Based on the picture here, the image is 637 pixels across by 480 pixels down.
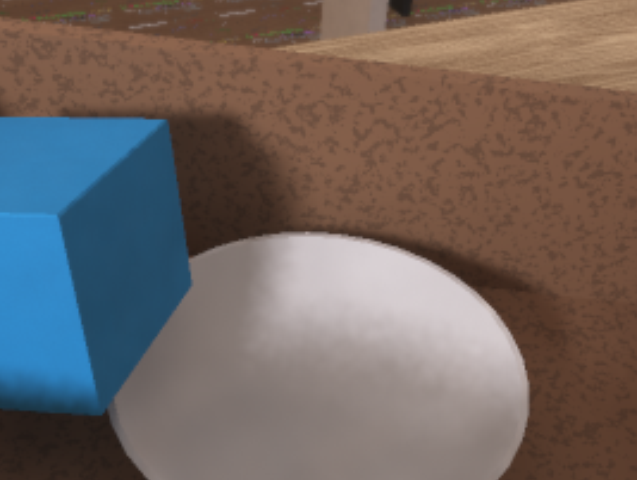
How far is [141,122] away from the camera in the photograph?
360mm

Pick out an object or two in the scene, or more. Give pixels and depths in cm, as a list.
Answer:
- box (22, 261): 29.0 cm
- bowl (325, 392): 40.0 cm

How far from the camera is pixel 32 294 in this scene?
0.295 m

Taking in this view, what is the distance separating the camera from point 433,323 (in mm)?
417

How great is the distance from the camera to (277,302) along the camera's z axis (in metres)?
0.429

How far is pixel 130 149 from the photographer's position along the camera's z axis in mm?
332

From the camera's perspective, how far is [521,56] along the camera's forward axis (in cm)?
69.2

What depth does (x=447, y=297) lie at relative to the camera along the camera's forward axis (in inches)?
16.36

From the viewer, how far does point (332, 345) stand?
424mm
